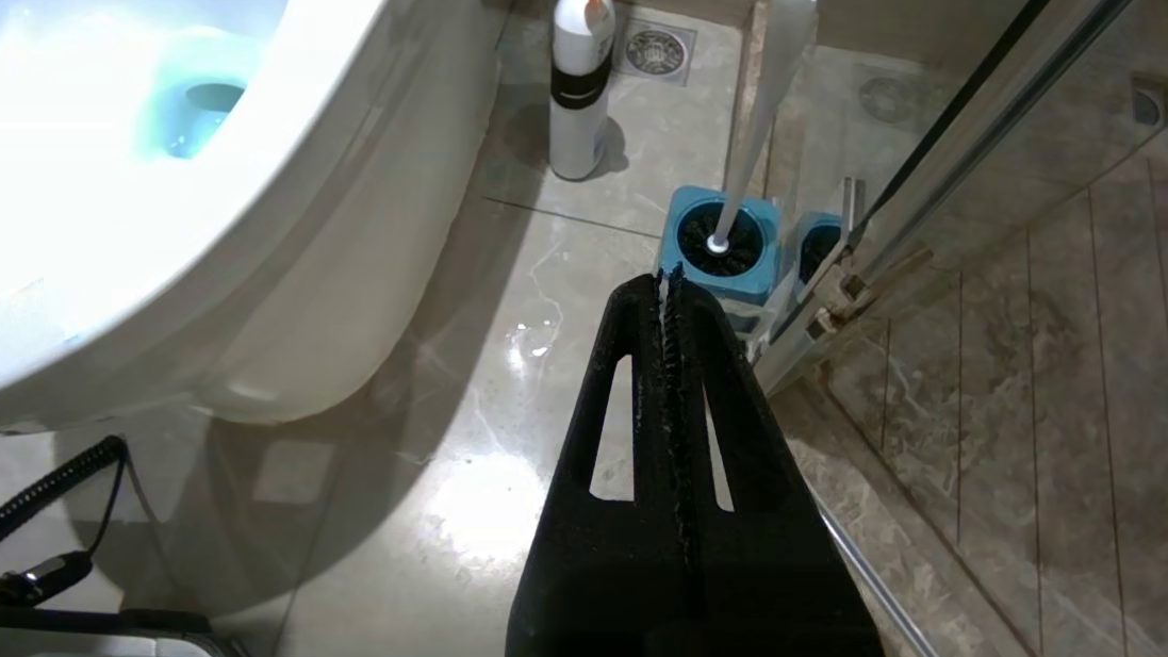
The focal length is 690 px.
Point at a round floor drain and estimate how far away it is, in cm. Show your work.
Location: (653, 47)
Opposite edges: (626, 52), (685, 52)
Size in pixels = 685 − 626 = 59 px
Actual size ≈ 8.1 cm
Distance from the camera = focal length × actual size / size in pixels = 690 × 8.1 / 59 = 94.7 cm
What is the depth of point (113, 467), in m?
0.686
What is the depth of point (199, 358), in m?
0.410
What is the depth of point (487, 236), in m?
0.797
